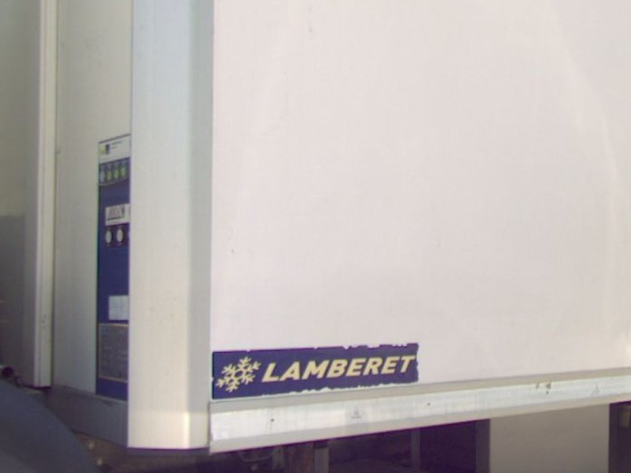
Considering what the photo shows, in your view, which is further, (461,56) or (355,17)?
(461,56)

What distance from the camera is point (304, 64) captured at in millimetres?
1895

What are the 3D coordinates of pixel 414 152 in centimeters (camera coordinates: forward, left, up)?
(209, -23, 19)

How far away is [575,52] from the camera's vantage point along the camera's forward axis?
102 inches

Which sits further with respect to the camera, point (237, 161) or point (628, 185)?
point (628, 185)

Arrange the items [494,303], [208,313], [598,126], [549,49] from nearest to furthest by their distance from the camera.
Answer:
[208,313]
[494,303]
[549,49]
[598,126]

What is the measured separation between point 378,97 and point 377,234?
30 cm

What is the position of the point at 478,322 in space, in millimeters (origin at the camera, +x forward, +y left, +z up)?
(2262, -416, -210)

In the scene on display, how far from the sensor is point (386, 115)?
202cm

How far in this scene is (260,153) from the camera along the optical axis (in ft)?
5.76

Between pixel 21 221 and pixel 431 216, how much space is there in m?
1.17

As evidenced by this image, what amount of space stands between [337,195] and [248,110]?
0.25 m

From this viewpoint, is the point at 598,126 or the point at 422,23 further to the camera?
the point at 598,126

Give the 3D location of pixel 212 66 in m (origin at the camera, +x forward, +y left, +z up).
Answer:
(2.01, 0.22, 0.35)

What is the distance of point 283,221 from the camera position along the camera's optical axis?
1.92 metres

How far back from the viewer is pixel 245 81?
1.77 meters

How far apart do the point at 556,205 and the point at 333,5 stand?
3.27 feet

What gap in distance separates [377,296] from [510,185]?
574 millimetres

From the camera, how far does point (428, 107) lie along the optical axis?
6.89ft

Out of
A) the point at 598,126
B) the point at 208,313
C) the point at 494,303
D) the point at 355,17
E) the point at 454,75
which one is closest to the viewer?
the point at 208,313

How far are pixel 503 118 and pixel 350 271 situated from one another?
696 millimetres

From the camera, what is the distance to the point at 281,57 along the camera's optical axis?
1744 millimetres

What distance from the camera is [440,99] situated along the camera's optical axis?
2116 mm
